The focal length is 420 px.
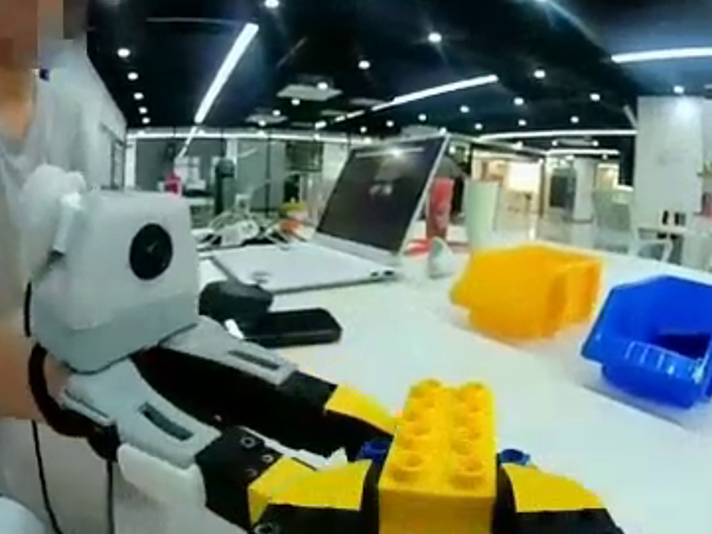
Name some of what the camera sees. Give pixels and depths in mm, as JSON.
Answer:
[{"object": "yellow block", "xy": [442, 460], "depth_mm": 109}]

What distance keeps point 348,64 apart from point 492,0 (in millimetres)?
2154

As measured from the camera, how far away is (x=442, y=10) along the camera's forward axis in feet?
10.752

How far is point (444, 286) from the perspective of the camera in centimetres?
63.7

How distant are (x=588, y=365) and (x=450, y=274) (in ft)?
1.289

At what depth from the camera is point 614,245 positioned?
243.1cm

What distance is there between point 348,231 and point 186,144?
5687mm

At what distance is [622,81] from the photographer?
386.7 cm

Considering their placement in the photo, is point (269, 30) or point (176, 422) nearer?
point (176, 422)

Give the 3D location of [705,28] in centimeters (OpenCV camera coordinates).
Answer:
(289.6, -216.8, 219.6)

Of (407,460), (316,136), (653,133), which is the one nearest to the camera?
(407,460)

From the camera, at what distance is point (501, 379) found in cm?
32.2

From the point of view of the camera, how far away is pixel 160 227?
15.4 cm

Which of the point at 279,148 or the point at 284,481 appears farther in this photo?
the point at 279,148

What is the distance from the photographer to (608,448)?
209 mm

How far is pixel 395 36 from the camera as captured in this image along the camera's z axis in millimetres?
3910

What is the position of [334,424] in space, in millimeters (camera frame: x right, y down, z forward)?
(-10, 62, 157)

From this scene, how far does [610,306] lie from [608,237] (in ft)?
8.803
